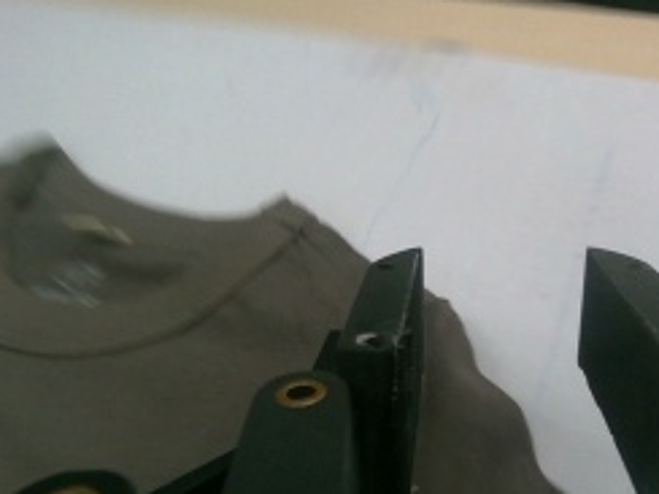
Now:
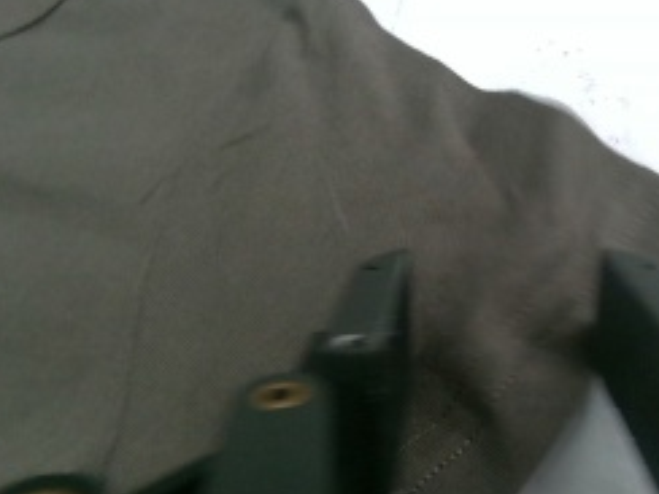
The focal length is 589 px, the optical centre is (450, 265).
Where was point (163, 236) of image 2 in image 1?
out of view
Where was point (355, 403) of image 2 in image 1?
on the gripper
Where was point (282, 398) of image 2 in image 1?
on the gripper
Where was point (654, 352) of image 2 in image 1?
on the gripper
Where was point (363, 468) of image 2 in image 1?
on the gripper
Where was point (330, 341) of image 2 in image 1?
on the gripper
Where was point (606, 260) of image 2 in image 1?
on the gripper
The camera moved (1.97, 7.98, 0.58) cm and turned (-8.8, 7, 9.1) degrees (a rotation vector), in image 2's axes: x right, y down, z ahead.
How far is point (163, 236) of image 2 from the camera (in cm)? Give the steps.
Same point in image 1: out of view, so can't triangulate
Depth by eye ≈ 13.3 cm
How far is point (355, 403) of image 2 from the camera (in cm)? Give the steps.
Same point in image 1: it moves with the camera, so can't triangulate
Depth by eye ≈ 7.3 cm
